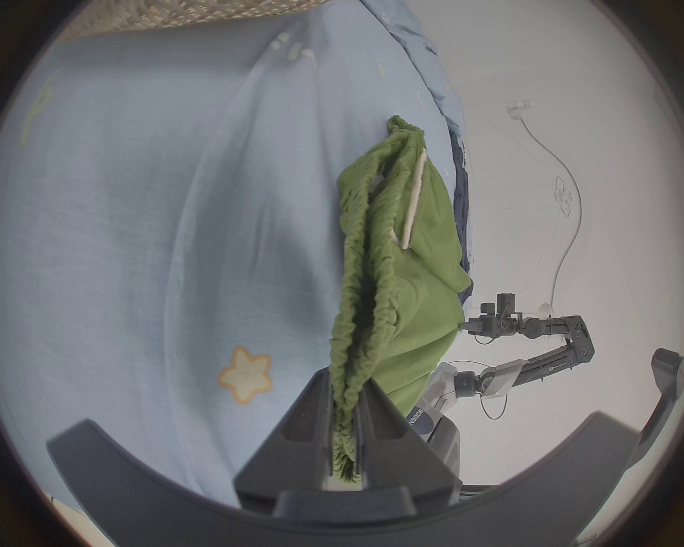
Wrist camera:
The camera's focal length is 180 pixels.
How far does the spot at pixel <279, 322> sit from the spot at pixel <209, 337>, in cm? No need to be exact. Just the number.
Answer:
4
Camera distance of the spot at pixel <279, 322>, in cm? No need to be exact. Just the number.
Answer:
11
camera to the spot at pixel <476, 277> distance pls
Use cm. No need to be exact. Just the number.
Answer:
85
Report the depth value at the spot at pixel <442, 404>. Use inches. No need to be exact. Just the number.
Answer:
16
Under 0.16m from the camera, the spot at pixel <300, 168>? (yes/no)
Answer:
Yes.
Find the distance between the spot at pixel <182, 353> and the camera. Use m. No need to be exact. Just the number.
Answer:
0.07
